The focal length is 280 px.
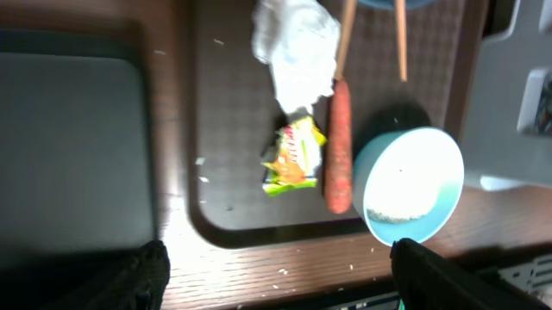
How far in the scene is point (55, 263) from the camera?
22.1 cm

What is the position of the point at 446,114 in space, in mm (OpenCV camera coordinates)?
(192, -48, 318)

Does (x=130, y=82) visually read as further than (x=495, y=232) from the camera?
No

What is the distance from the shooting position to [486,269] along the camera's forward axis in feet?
1.246

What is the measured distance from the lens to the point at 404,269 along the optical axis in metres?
0.088

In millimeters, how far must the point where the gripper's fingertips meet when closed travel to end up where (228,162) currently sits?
162

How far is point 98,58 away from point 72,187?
99 millimetres

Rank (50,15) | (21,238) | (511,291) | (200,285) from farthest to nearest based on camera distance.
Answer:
(511,291) → (200,285) → (21,238) → (50,15)

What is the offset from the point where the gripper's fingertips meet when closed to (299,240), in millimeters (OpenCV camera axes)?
(23, 53, 190)

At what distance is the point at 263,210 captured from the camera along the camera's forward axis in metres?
0.271

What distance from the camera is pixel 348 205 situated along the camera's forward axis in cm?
27.1

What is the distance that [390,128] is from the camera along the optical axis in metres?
0.298

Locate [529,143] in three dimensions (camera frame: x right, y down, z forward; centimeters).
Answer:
(24.7, -1.2, 27.3)

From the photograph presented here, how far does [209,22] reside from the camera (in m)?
0.219

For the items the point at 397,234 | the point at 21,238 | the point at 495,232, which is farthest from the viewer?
the point at 495,232

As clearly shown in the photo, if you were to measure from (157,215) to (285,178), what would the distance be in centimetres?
11.5

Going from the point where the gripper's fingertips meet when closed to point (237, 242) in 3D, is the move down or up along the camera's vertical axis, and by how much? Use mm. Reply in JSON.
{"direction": "down", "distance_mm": 49}

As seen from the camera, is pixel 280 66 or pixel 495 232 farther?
pixel 495 232

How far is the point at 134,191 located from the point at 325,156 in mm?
174

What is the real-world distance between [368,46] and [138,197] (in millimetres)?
249

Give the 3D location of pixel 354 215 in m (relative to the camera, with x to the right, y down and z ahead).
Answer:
(0.083, 0.066, 0.308)

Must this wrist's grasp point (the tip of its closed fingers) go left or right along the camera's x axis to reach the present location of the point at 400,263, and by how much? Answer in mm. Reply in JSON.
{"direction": "right", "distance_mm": 41}

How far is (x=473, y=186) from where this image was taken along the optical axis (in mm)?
344

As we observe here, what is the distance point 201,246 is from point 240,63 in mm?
169

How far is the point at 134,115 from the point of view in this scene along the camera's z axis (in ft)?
0.708

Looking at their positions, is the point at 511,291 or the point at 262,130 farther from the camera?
the point at 511,291

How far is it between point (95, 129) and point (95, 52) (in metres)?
0.056
